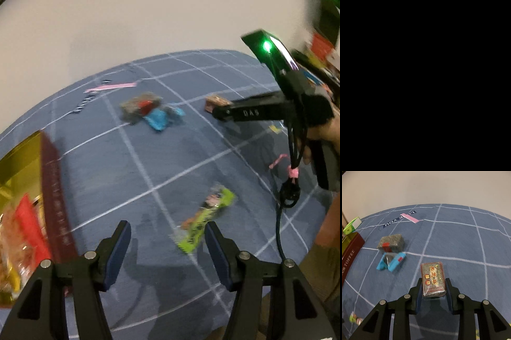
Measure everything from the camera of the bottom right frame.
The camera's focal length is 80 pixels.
How far is the blue wrapped snack near <391, 262> away from the spot at pixel <421, 237>? Round it.
Answer:
0.09 meters
What's the depth to the blue wrapped snack near <391, 262>? Round it.
Answer:
0.14 meters
Next: depth of the pink strip near <410, 218> minus depth of the brown sesame snack block near <433, 279>. Round it.
Answer:
0.16 meters
From the camera's point of view, is the grey snack block near <391, 242> more than 0.3 meters away? Reply YES or NO.
Answer:
NO
Out of the spot at pixel <419, 265> and the spot at pixel <468, 202>, which one is the farther away?
Answer:
the spot at pixel <468, 202>
Okay, the spot at pixel <384, 249> versus the spot at pixel <421, 237>: which one's closer to the camera?
Answer:
the spot at pixel <384, 249>
